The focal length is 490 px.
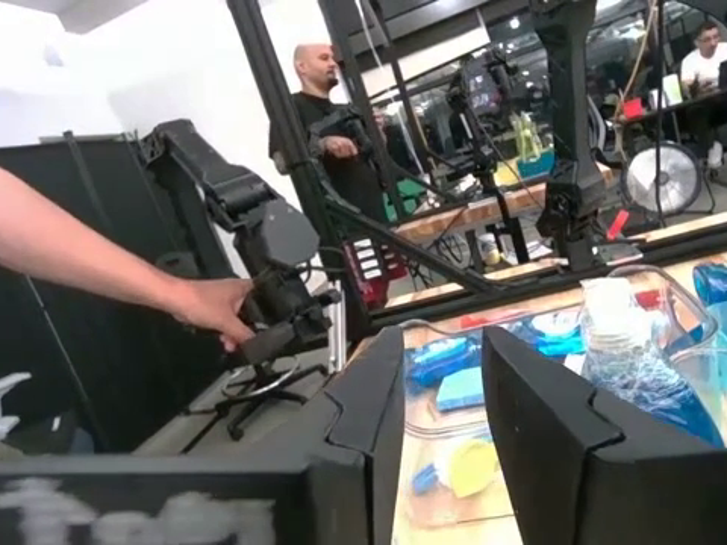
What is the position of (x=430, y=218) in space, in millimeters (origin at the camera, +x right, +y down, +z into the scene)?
(264, -208, 1899)

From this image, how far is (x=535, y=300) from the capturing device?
0.717 metres

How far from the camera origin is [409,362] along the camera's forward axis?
0.587m

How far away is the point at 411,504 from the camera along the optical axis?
392mm

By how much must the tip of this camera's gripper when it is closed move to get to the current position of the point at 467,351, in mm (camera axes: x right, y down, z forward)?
(103, 75, 468)

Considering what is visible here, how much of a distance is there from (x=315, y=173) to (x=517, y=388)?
75.3cm

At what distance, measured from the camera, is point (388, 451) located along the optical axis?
2.89 inches

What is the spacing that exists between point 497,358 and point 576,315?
47.8 centimetres

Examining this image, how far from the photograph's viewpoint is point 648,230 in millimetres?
758

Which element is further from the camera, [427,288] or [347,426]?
[427,288]

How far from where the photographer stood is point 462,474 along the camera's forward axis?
38.9 centimetres

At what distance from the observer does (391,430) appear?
0.077 meters

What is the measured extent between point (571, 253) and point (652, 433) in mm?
688

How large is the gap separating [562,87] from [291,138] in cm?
40.8

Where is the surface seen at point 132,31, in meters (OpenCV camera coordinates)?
(-1.668, -1.755, 3.725)

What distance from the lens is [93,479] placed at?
3.5 cm

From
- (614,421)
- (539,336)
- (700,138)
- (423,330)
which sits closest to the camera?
(614,421)

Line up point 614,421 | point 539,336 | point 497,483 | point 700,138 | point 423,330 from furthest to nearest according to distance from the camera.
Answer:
point 700,138 > point 423,330 > point 539,336 > point 497,483 > point 614,421

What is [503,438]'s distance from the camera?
91 mm

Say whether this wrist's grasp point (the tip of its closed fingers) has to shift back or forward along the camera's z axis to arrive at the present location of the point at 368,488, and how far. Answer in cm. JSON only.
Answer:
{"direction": "back", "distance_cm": 5.0}

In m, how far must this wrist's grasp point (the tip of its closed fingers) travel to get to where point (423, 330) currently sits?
0.659

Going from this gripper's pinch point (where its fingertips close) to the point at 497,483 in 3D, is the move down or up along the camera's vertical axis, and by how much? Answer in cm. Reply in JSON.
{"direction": "down", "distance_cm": 14.7}

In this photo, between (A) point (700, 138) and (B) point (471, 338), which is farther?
(A) point (700, 138)

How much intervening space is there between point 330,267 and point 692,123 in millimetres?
3854

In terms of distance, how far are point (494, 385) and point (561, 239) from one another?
2.153 feet

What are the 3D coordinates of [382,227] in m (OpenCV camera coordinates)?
(0.033, -0.075, 0.829)
